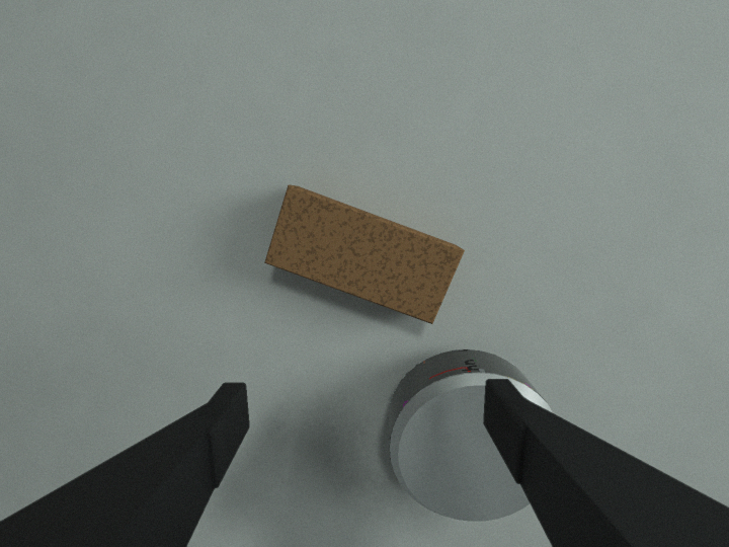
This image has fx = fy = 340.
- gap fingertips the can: 3 inches.
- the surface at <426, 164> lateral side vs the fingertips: Right.
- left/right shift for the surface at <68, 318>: Left: 7 inches.
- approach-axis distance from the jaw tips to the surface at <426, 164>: 3 inches.
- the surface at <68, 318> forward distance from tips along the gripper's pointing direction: 4 inches.
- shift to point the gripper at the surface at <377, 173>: Right: 0 inches; up: 3 inches.
